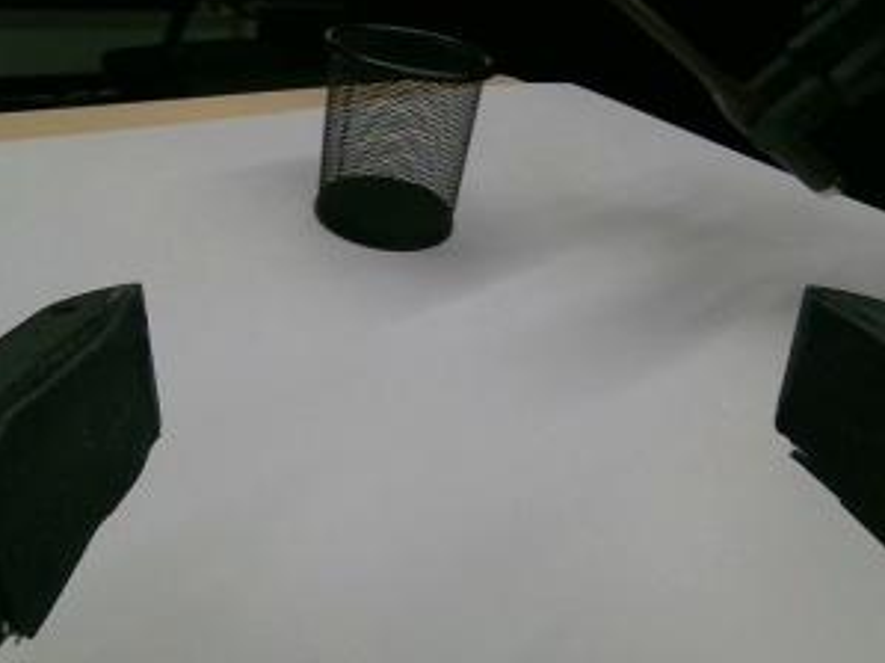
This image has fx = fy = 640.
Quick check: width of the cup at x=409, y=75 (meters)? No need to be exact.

0.07

